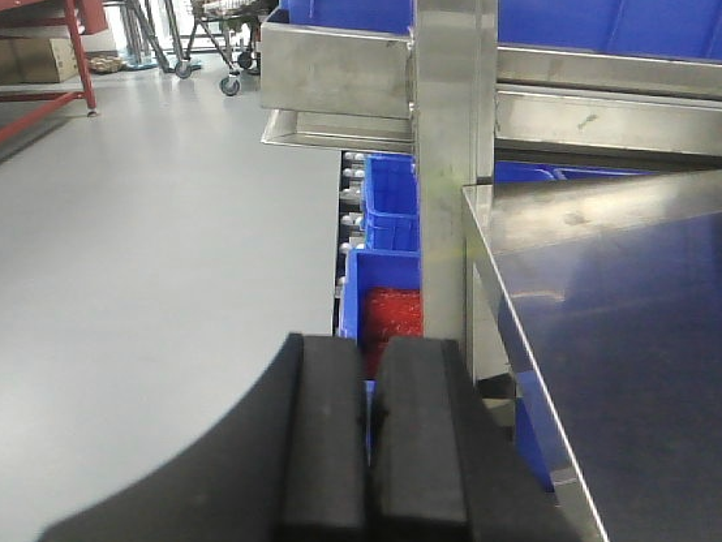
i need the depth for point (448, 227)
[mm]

Approximately 561 mm

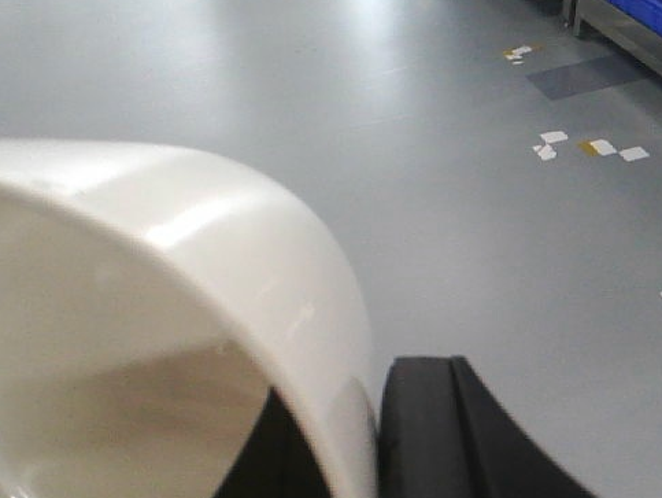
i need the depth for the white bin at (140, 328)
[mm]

Approximately 166 mm

